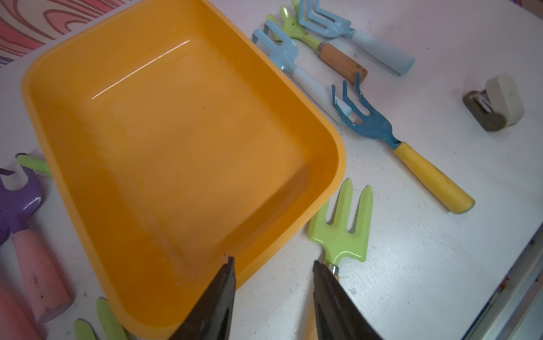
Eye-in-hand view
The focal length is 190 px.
If I'm looking through this camera, how far away is the spot at (104, 79)? Give it in cm. Return JSON. Answer: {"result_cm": 28.5}
The spot at (362, 127) vs the spot at (482, 48): is the first one nearer the camera? Return JSON. Answer: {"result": true}
Could you estimate how far the spot at (476, 35) is from the camera? Give it in cm. Return JSON. Answer: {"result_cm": 32.8}
Is the spot at (239, 128) in excess of 41 centimetres from the lens? Return JSON. Answer: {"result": false}
What is the depth value of the spot at (370, 168)? Give it in cm. Return JSON. Answer: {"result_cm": 25.8}
In this picture, how far from the camera is the spot at (64, 285)? Give it in cm. Return JSON. Answer: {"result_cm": 21.9}
